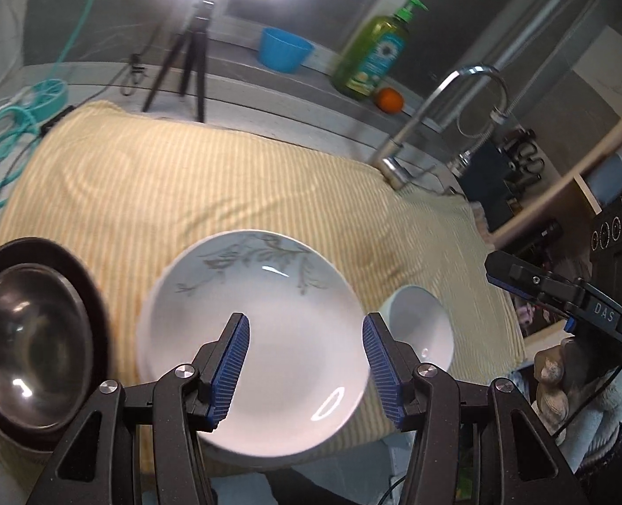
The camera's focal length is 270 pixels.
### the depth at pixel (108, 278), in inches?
7.6 inches.

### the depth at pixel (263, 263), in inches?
9.5 inches.

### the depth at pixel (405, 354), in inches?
3.5 inches.

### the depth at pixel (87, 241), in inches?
7.7 inches.

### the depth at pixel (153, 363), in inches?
5.5 inches.

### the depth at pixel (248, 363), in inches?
7.9 inches.

